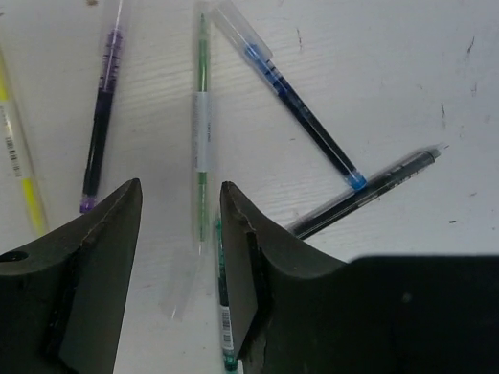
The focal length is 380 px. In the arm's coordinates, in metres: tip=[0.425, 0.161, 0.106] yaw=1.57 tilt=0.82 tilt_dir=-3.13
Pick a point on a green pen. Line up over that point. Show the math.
Green pen: pixel (202, 114)
Spot straight below the gripper: (187, 166)
Error right in the image ~ 0.009 m
Error up in the image ~ 0.033 m
Image right, in the arm's axes = (cos(yaw), sin(yaw)) = (cos(1.57), sin(1.57)) = (0.001, 1.000)
Image up, in the arm's axes = (-sin(yaw), cos(yaw)) = (-1.000, 0.001)
Move = error right * image right + error up * image up = 0.009 * (0.001, 1.000) + 0.033 * (-1.000, 0.001) = (-0.033, 0.009) m
New position = tip + move = (0.425, 0.161) + (-0.033, 0.009) = (0.392, 0.170) m
Distance to move = sqrt((-0.033)**2 + 0.009**2) = 0.034 m
Lined up to begin with (within 0.02 m)? 0.034 >= 0.02, so no
